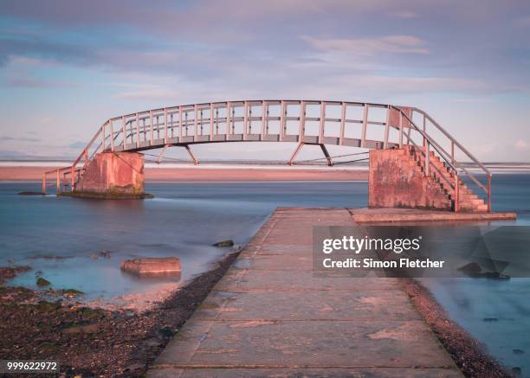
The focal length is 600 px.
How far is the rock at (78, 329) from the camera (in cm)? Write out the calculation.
Edge pixels: (63, 331), (98, 327)
Physical size ≈ 37.3 cm
Size in the image = √((98 − 63)² + (331 − 327)²) = 35 px
Depth = focal length × physical size ÷ size in the image = 600 × 37.3 ÷ 35 = 639.4 cm
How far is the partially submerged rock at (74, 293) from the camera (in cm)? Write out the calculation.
Edge pixels: (62, 293), (84, 293)
Physical size ≈ 32.5 cm
Size in the image = 84 − 62 = 22 px
Depth = focal length × physical size ÷ size in the image = 600 × 32.5 ÷ 22 = 886.4 cm
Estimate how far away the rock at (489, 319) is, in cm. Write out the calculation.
Edge pixels: (482, 319), (498, 319)
Physical size ≈ 19.7 cm
Size in the image = 498 − 482 = 16 px
Depth = focal length × physical size ÷ size in the image = 600 × 19.7 ÷ 16 = 738.8 cm
